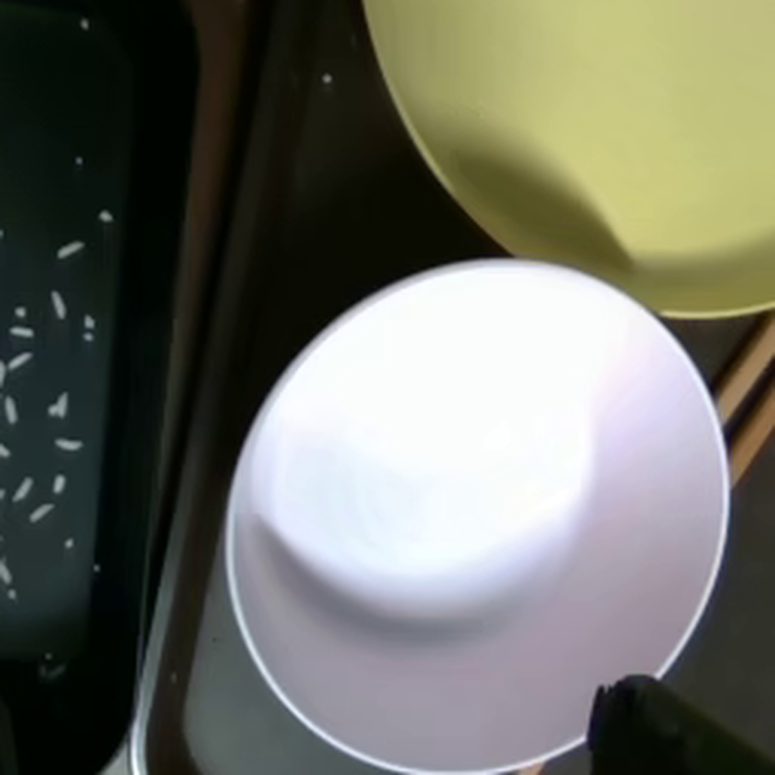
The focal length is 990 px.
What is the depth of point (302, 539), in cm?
25.6
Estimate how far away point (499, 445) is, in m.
0.26
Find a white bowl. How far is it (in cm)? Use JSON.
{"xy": [481, 496], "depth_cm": 26.6}
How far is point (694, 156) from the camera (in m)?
0.27
